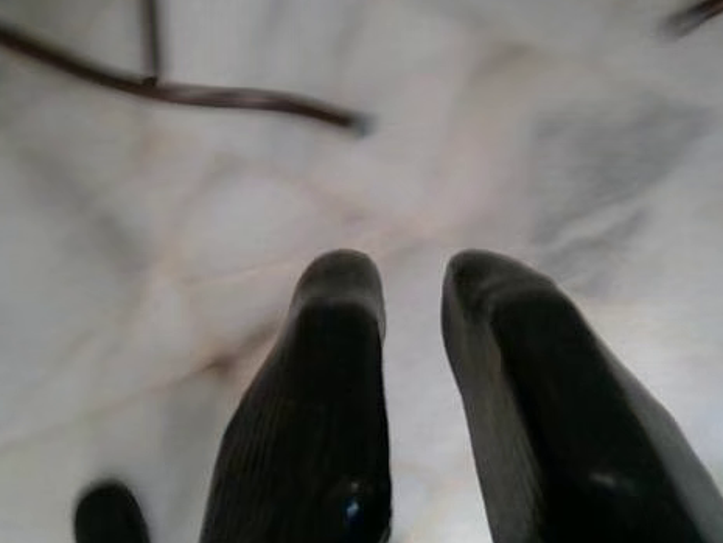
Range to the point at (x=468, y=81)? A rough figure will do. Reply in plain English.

Roughly 752 mm.

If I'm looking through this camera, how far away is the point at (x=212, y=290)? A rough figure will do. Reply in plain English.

Approximately 705 mm.

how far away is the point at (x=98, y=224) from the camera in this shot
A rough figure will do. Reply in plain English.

Close to 754 mm.

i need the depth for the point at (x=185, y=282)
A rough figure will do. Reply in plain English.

Its depth is about 715 mm.

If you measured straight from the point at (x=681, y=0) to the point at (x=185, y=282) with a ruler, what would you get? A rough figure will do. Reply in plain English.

My estimate is 682 mm.

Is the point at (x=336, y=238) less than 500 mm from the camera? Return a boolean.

False

